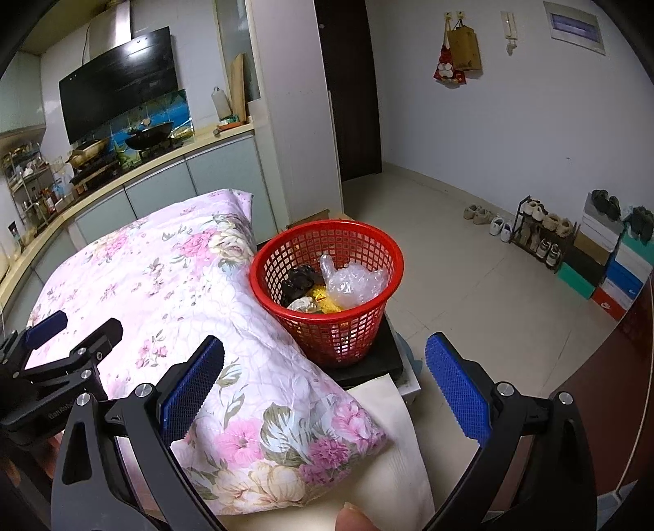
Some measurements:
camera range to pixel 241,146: 115.7 centimeters
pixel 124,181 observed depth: 90.6 centimeters
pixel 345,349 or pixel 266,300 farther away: pixel 345,349
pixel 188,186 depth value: 111.7 centimeters
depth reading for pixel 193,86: 119.4 centimeters
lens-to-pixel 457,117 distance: 143.8 centimeters
